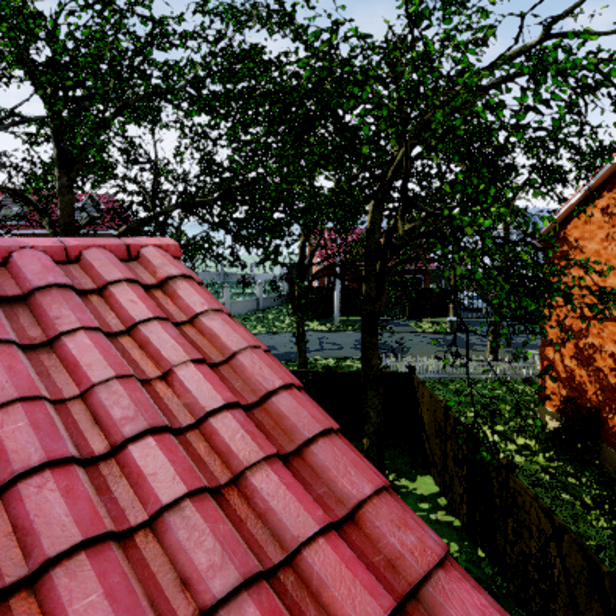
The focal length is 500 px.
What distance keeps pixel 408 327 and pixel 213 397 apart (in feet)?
116

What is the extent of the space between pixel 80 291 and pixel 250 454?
1.83 metres

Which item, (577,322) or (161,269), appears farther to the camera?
(577,322)

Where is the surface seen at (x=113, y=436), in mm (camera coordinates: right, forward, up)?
(-1069, 2796, -683)

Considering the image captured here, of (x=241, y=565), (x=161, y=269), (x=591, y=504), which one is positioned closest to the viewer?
(x=241, y=565)

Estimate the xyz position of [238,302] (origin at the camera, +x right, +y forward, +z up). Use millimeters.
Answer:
(-5759, 40582, 642)

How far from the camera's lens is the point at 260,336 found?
3343cm

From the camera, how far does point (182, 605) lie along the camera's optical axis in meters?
2.35

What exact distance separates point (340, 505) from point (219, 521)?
828mm

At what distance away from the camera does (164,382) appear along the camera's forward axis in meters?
3.36

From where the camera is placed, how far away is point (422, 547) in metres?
3.10

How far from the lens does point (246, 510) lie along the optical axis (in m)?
2.89

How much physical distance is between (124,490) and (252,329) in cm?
3311

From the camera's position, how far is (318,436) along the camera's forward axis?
3.49m

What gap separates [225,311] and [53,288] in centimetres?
141

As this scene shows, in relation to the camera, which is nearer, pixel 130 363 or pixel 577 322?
pixel 130 363

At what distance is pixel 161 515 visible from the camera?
2.59 m

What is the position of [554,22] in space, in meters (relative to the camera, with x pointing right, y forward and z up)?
(5.19, 10.11, 6.06)

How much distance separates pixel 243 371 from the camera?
3.73 m

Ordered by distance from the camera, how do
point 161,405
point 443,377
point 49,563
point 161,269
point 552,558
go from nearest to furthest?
1. point 49,563
2. point 161,405
3. point 161,269
4. point 552,558
5. point 443,377

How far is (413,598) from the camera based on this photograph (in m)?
2.96

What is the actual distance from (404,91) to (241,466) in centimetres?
571

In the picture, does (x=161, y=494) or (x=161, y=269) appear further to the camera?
(x=161, y=269)
